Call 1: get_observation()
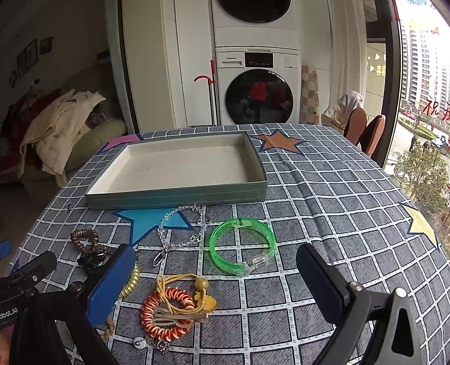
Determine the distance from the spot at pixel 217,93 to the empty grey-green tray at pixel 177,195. 115.4 cm.
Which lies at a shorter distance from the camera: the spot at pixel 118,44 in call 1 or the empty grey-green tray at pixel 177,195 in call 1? The empty grey-green tray at pixel 177,195 in call 1.
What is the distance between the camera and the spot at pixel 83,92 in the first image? 102.7 cm.
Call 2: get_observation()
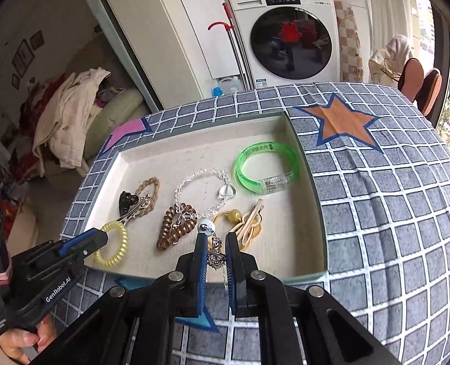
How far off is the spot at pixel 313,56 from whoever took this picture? 87.6 cm.
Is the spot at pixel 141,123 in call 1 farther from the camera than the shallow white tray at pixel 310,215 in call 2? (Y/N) Y.
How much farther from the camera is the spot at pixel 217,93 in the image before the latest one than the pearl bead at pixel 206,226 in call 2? 107.7 cm.
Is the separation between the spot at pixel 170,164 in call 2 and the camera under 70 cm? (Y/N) Y.
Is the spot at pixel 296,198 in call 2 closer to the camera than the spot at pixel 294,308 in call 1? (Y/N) N.
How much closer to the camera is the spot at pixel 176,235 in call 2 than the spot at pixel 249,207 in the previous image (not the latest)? 8.0 cm.
